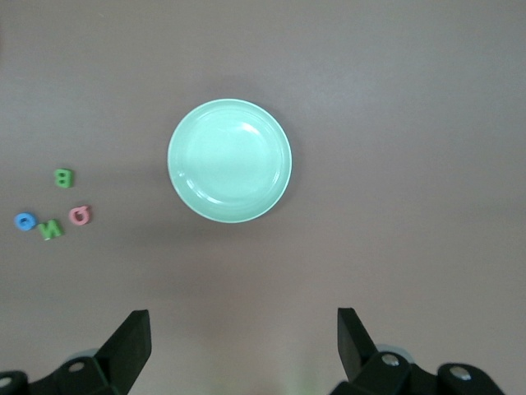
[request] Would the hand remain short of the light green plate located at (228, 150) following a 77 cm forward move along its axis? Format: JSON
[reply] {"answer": false}
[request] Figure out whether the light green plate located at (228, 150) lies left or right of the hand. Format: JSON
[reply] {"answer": "left"}
